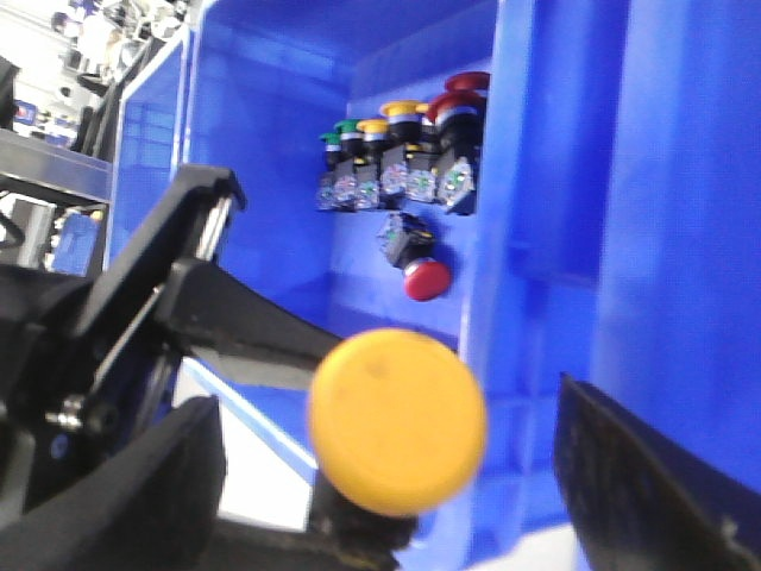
Printing this photo line by line beginning at the top, would the red button at pixel column 429, row 280 start printing later than the yellow button at pixel column 397, row 411?
Answer:
no
If the camera faces along -z, as in OpenGL, which would have the larger z coordinate, the yellow button at pixel column 397, row 411 or the red button at pixel column 429, row 280?
Answer:
the yellow button
Sorting items by how far they are from the camera, farthest first, does the yellow button at pixel column 397, row 411 come after the red button at pixel column 429, row 280?
Answer:
yes
